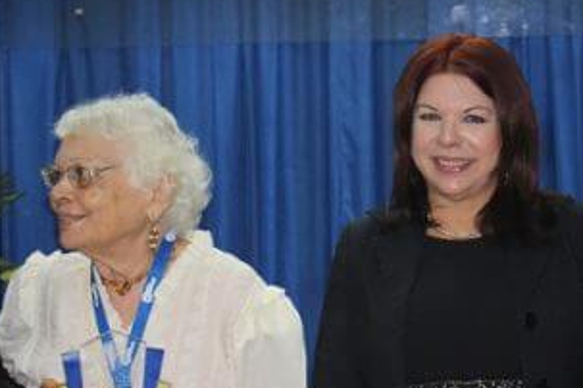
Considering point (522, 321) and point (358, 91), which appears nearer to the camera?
point (522, 321)

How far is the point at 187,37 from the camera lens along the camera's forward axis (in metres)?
6.09

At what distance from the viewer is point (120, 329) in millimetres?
2800

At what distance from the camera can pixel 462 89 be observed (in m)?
2.86

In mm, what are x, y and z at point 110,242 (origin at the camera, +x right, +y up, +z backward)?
(-327, -89, -2832)

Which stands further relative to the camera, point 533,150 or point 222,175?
point 222,175

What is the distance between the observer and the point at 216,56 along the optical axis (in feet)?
19.9

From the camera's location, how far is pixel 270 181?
19.8 feet

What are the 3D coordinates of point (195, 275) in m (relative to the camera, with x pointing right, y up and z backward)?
(-0.17, -0.15, -2.83)

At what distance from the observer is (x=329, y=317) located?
2890 millimetres

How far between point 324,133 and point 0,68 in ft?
4.28

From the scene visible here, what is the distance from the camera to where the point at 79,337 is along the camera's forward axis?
9.21 feet

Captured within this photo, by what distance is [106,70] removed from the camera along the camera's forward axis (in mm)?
6165

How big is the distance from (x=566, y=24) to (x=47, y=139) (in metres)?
2.07

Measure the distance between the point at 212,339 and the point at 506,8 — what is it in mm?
3473

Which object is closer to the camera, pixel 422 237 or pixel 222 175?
pixel 422 237

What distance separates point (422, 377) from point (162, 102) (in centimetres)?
355

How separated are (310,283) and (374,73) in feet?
2.78

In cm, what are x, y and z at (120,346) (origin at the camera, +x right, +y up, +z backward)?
(-30, -27, -277)

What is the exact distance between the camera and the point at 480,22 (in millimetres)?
5983

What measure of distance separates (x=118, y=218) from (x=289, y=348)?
388 millimetres
